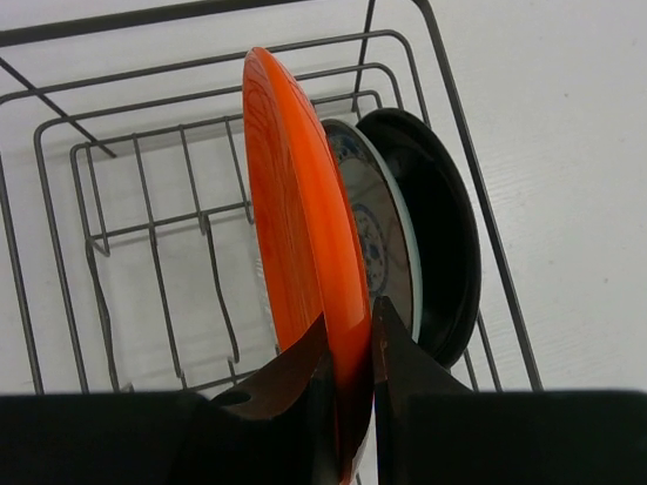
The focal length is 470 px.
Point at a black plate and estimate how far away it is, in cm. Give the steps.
Pixel: (418, 161)
Opposite edges: (398, 109), (465, 347)
Apparent size = √((465 - 398)² + (347 - 109)²) = 247 px
True size ≈ 12.1 cm
Depth = focal length · true size / apparent size = 470 · 12.1 / 247 = 23.0 cm
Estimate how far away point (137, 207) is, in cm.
32.2
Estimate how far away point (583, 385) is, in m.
0.35
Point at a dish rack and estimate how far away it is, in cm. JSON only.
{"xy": [106, 206], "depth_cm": 31.9}
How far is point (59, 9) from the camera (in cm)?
33.1
